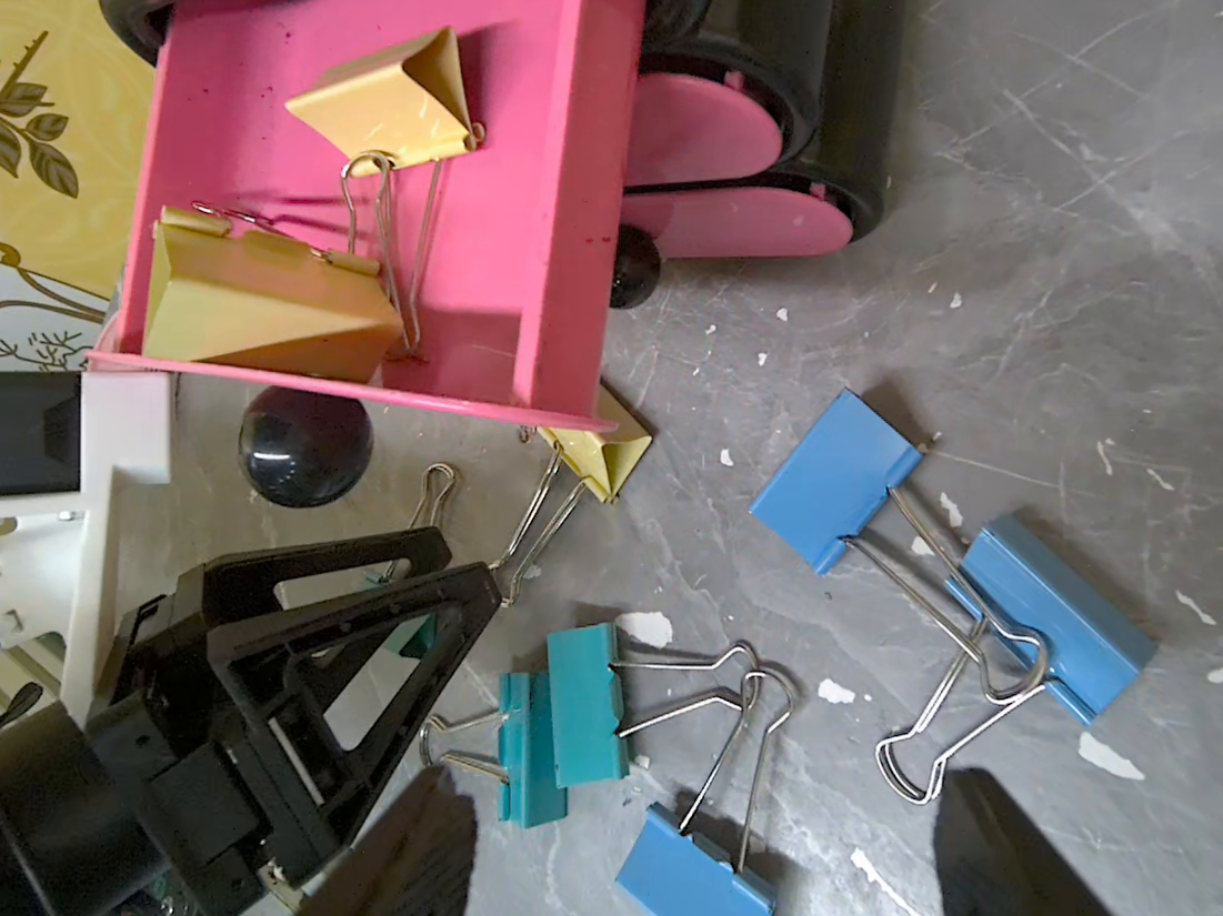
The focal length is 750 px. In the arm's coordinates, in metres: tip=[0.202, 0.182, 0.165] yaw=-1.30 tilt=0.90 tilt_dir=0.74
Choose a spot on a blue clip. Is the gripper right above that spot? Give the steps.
Blue clip: pixel (849, 462)
Where the gripper would land: (960, 711)
Offset right in the image ≈ -0.025 m
Offset up in the image ≈ 0.071 m
Image right, in the arm's axes = (cos(yaw), sin(yaw)) = (cos(-1.30), sin(-1.30)) = (0.267, -0.964)
Image up, in the arm's axes = (-sin(yaw), cos(yaw)) = (0.964, 0.267)
Move = offset right × image right + offset up × image up = -0.025 × (0.267, -0.964) + 0.071 × (0.964, 0.267) = (0.062, 0.043) m
Target = tip + move = (0.202, 0.182) + (0.062, 0.043) = (0.264, 0.225) m
Distance to move = √(0.062² + 0.043²) = 0.075 m
Lined up (within 0.02 m)? 0.075 ≥ 0.02, so no
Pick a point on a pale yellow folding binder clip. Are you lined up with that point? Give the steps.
Pale yellow folding binder clip: pixel (390, 101)
Where the gripper would land: (960, 711)
Offset right in the image ≈ -0.088 m
Offset up in the image ≈ 0.135 m
Image right, in the arm's axes = (cos(yaw), sin(yaw)) = (cos(-1.30), sin(-1.30)) = (0.267, -0.964)
Image up, in the arm's axes = (-sin(yaw), cos(yaw)) = (0.964, 0.267)
Move = offset right × image right + offset up × image up = -0.088 × (0.267, -0.964) + 0.135 × (0.964, 0.267) = (0.107, 0.121) m
Target = tip + move = (0.202, 0.182) + (0.107, 0.121) = (0.309, 0.303) m
Distance to move = √(0.107² + 0.121²) = 0.162 m
Lined up (within 0.02 m)? 0.162 ≥ 0.02, so no
